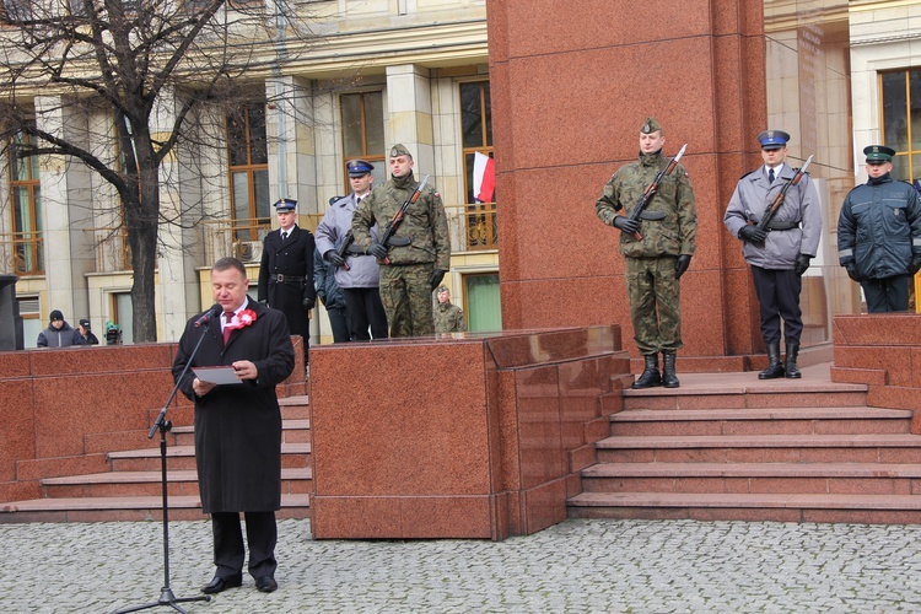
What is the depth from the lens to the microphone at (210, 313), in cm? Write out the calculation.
Edge pixels: (197, 326), (220, 305)
Physical size parallel to the image plane ~ 18.9 cm
Size in pixels = sqrt((220 - 197)**2 + (326 - 305)**2) = 31 px
Focal length ~ 1490 px
Depth = focal length * physical size / size in pixels = 1490 * 18.9 / 31 = 908.4 cm
